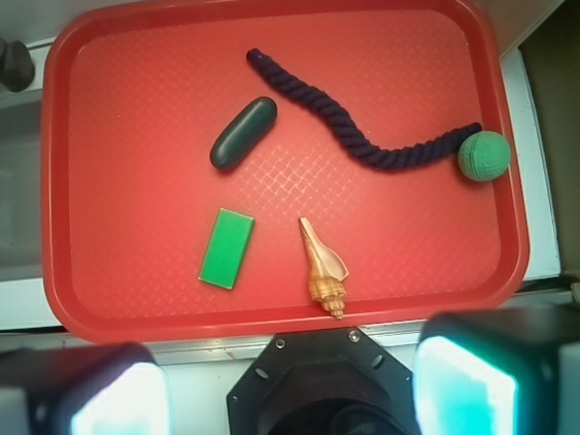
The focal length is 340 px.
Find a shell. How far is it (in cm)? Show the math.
Position in the image: (322, 270)
Endpoints: (309, 269), (344, 264)
Size in pixels = √((344 − 309)² + (269 − 264)²) = 35 px
Actual size ≈ 2.8 cm
Depth = focal length × actual size ÷ size in pixels = 340 × 2.8 ÷ 35 = 27.2 cm
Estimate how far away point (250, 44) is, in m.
0.28
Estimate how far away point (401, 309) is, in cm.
26.2
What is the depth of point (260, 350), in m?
0.27
